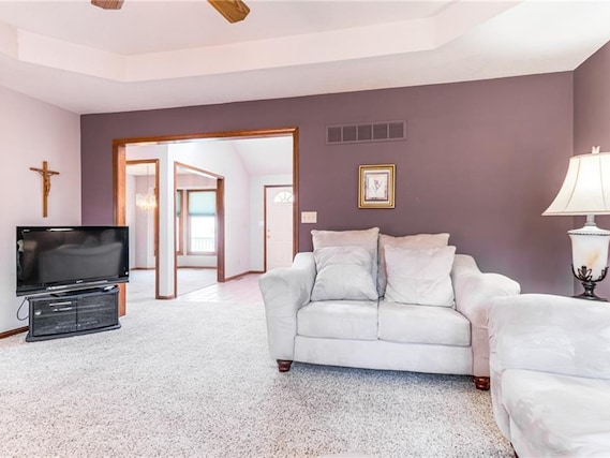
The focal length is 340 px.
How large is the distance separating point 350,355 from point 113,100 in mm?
3416

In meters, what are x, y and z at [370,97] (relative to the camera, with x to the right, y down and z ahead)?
(0.63, -1.28, 3.30)

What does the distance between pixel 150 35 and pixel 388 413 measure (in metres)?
3.18

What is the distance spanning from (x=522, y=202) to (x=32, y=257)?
4466 mm

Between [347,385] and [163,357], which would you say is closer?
[347,385]

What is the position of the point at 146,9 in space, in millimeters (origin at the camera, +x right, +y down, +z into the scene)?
(-1096, -1518, 2375)

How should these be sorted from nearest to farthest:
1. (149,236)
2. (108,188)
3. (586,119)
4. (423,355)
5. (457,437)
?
(457,437)
(423,355)
(586,119)
(108,188)
(149,236)

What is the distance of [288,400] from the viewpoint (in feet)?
6.84

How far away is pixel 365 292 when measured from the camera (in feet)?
8.56

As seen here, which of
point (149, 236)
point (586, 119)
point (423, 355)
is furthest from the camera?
point (149, 236)

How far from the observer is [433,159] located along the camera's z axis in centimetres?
317

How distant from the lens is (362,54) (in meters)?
2.64

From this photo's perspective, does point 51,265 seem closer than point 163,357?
No

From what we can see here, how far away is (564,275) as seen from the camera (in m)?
2.90

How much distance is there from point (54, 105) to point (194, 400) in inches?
140

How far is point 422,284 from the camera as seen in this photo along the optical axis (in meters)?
2.54

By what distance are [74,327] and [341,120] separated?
10.8ft

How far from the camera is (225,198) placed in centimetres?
661

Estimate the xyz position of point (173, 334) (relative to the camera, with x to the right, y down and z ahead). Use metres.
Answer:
(-1.29, 1.03, 3.37)

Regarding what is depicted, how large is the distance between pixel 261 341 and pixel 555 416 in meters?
2.40

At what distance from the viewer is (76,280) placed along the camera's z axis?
3.42 m

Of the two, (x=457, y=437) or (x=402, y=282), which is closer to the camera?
(x=457, y=437)

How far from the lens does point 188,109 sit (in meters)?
3.78
